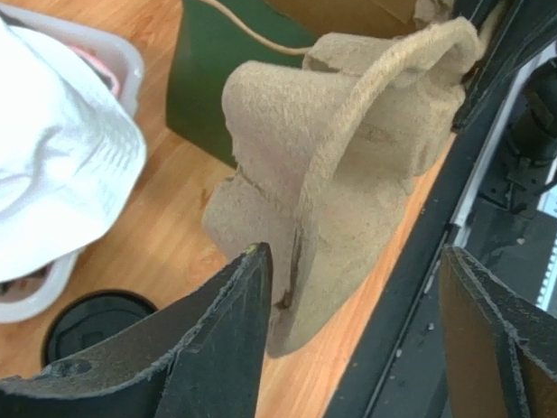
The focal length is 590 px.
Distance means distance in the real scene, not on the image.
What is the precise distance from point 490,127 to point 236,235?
593 mm

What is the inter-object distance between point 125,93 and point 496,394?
485mm

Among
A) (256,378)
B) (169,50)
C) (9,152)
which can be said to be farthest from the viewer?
(169,50)

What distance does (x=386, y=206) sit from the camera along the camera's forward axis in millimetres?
212

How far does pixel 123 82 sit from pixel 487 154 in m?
0.412

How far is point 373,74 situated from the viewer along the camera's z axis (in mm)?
140

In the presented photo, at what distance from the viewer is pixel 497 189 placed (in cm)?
65.1

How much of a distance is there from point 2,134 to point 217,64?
0.165 metres

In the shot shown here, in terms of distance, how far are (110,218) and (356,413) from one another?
0.280 meters

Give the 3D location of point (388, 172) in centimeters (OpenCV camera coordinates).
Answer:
(4.0, -1.3, 21.0)

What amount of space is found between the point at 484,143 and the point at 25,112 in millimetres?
501

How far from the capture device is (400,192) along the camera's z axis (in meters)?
0.217

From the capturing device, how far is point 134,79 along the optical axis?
0.533m

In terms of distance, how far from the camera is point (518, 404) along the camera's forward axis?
0.075m

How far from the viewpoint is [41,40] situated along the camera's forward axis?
19.53 inches

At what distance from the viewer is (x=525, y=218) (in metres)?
0.638

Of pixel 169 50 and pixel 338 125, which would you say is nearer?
pixel 338 125

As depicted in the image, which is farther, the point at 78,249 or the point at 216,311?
the point at 78,249

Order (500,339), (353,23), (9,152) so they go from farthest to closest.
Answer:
(353,23), (9,152), (500,339)

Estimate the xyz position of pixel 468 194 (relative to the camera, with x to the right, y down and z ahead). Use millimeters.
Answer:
(217, -16, 647)

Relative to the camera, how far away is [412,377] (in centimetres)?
55.7

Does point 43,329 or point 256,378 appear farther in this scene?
point 43,329

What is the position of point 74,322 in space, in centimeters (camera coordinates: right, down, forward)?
(-14.3, 8.1, 44.4)
